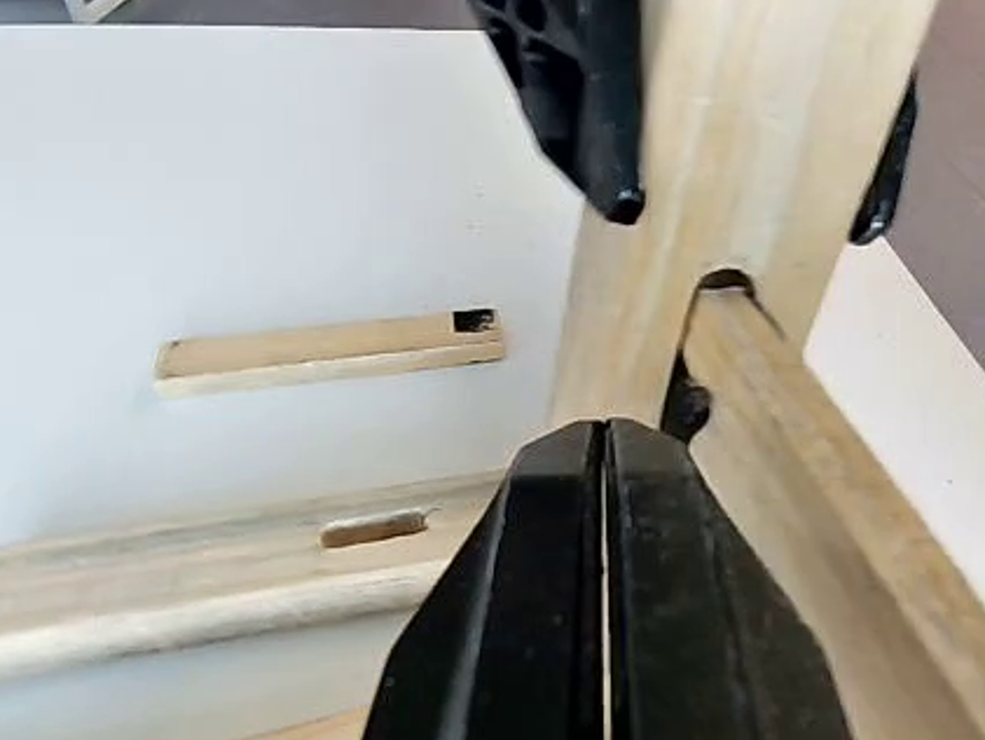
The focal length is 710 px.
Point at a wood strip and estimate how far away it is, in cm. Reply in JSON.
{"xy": [197, 366], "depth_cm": 25.9}
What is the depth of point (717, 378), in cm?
12.3
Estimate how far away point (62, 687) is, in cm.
18.4
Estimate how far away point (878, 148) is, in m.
0.117
